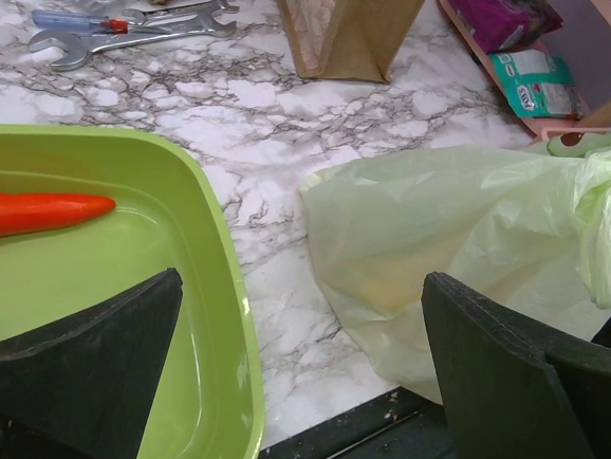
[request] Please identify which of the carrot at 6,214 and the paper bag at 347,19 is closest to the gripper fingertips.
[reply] carrot
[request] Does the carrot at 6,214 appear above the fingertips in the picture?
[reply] yes
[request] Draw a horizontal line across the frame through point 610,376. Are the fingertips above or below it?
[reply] above
